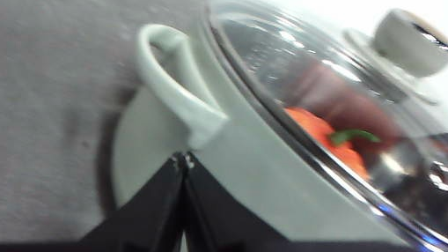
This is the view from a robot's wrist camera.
Q: What left-right shift would put the TCP in line with the lid @ <315, 92> (inches)? Digits only. Positive means right.
A: +4.6
Q: What forward distance along the gripper's axis separates the fingertips from the lid @ <315, 92> (inches)? Digits only.
A: 8.4
